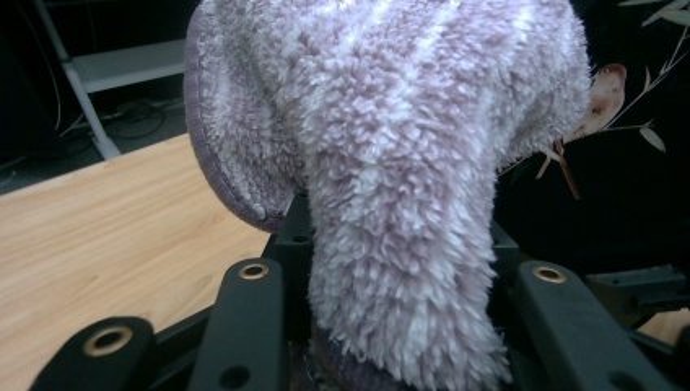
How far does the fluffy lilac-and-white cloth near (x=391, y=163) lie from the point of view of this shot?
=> 6.4cm.
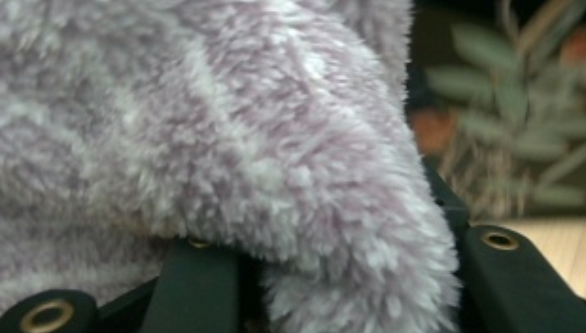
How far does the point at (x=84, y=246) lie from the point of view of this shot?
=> 8.6cm.
